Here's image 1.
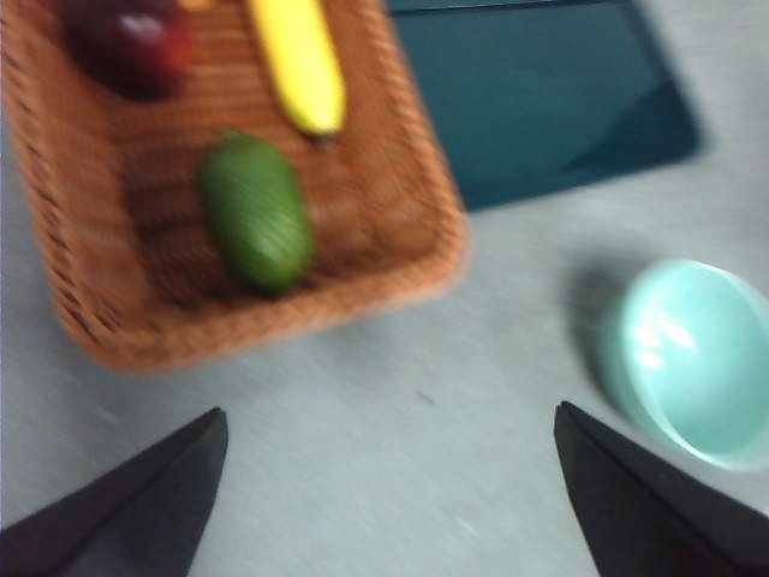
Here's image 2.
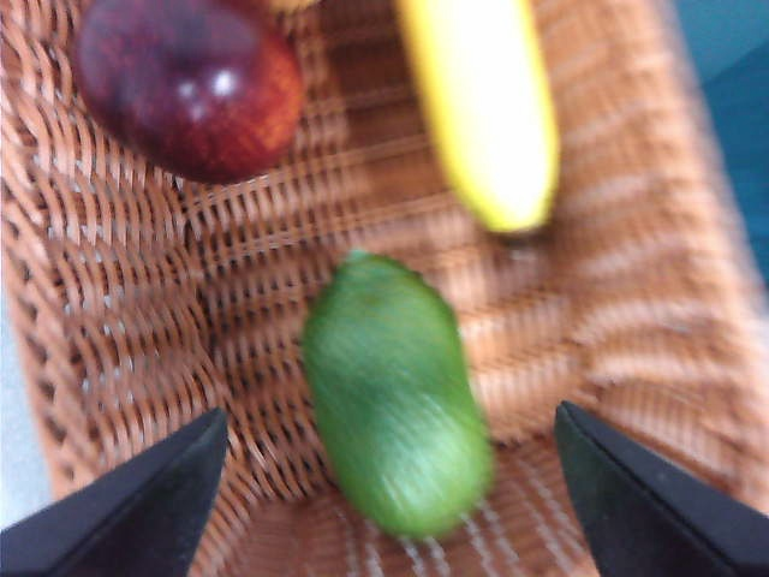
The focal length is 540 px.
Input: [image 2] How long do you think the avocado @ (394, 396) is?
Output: I'd put the avocado @ (394, 396) at 0.086 m.
